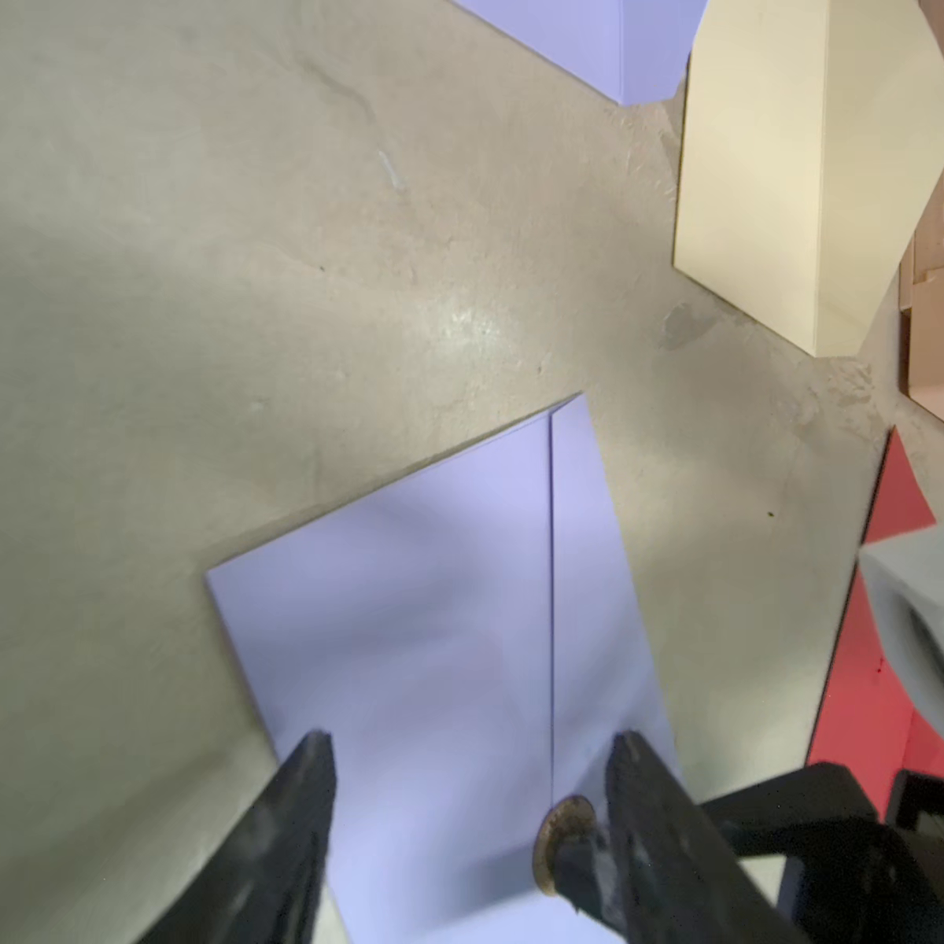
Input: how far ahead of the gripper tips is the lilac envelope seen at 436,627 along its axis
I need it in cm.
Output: 3.5 cm
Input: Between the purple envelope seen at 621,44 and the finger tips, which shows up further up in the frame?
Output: the purple envelope seen at 621,44
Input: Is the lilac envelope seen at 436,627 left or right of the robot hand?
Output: left
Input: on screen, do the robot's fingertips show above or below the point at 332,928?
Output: above
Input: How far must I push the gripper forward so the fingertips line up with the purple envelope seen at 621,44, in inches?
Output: 5.9 in
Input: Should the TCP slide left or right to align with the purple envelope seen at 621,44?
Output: right
